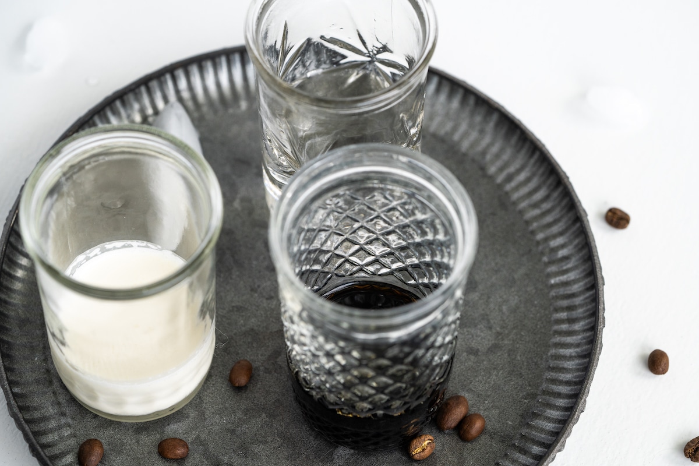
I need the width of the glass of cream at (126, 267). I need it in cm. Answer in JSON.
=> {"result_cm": 6.6}
